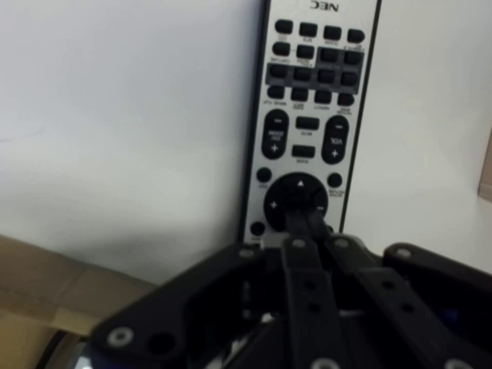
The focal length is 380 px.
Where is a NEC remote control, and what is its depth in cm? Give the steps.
Position in the image: (318, 34)
Endpoints: (251, 114), (359, 126)
Apparent size = sqrt((359 - 251)**2 + (126 - 114)**2) = 109 px
Actual size ~ 5.0 cm
Depth = focal length * actual size / apparent size = 380 * 5.0 / 109 = 17.4 cm
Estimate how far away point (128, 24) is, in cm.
16.1
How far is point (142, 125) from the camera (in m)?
0.170
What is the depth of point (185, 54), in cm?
16.6
